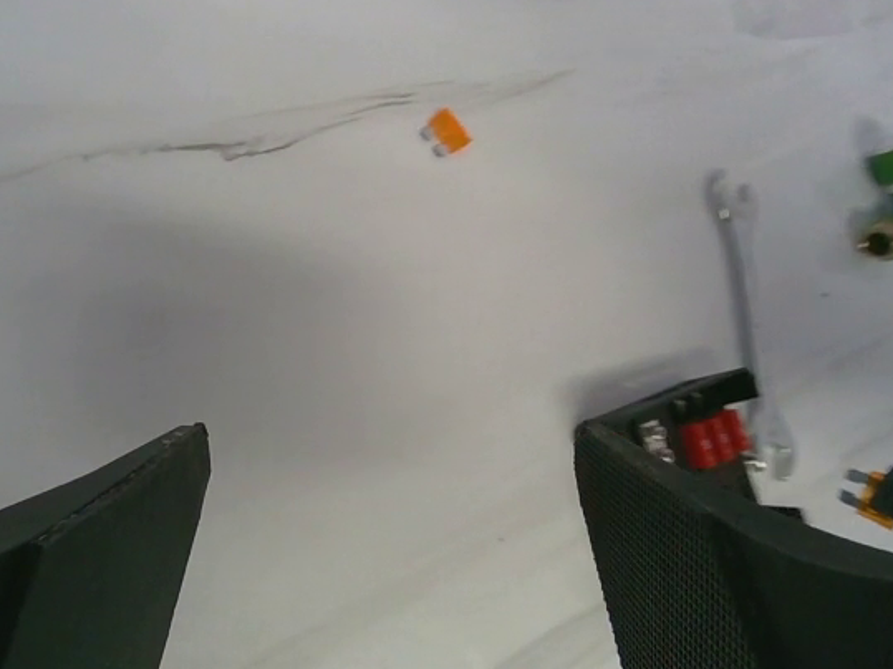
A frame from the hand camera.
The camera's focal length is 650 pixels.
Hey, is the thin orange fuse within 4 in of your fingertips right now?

no

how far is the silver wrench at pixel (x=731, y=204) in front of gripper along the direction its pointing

about 8.6 in

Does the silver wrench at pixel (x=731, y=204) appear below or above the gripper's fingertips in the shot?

above

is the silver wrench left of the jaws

no

